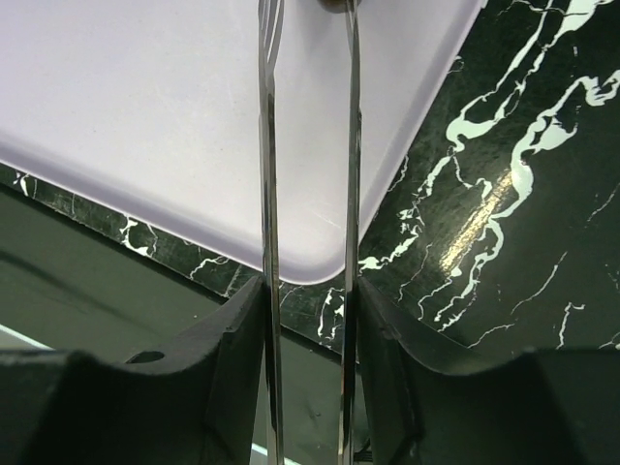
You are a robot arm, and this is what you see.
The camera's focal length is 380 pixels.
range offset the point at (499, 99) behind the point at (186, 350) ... 0.128 metres
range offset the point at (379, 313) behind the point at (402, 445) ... 0.034 metres
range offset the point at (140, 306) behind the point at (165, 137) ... 0.056 metres
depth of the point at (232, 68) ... 0.214 metres
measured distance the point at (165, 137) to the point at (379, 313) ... 0.190 metres
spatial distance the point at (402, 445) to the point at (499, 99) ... 0.198 metres
